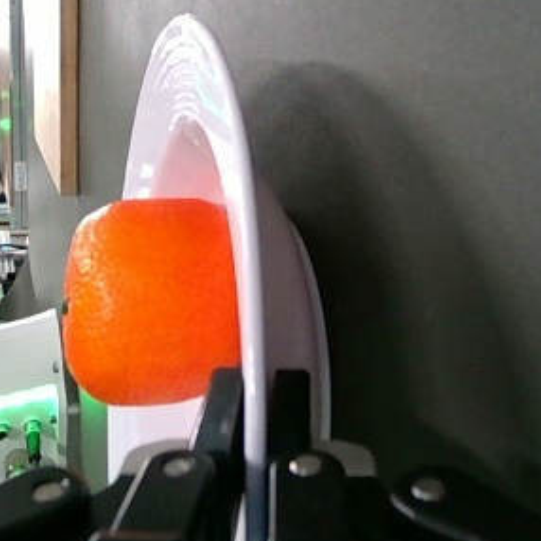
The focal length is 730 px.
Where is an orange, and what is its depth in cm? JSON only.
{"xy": [150, 282], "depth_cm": 19.4}
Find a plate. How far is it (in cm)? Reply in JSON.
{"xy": [188, 152], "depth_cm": 25.2}
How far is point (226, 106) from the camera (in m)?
0.161
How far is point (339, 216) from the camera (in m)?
0.199
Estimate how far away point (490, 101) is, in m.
0.141
